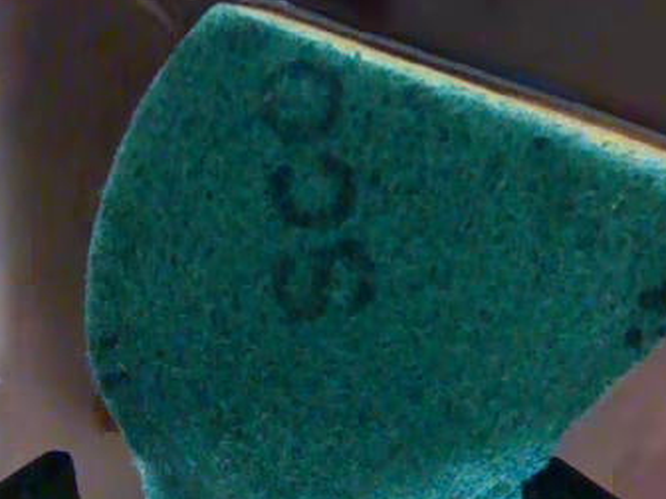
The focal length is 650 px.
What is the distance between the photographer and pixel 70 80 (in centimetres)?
8.8

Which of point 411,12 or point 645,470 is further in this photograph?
point 645,470

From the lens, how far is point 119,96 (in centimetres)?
8.9

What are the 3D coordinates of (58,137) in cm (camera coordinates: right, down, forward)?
(-3.9, -1.6, 9.0)

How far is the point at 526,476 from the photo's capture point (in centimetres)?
8.3

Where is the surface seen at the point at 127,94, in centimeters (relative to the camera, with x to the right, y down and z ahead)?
(-2.9, -2.2, 8.9)

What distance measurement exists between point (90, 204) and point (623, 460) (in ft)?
0.33

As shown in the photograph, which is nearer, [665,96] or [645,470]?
[665,96]

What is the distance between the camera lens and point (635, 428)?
11.4 cm

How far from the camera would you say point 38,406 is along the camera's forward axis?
105 millimetres

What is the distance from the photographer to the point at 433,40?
8.9 cm

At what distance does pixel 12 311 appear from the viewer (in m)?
0.10

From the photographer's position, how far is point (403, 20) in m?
0.09

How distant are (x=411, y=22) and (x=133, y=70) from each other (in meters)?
0.04

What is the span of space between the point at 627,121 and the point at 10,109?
0.09 m

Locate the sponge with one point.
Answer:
(395,301)
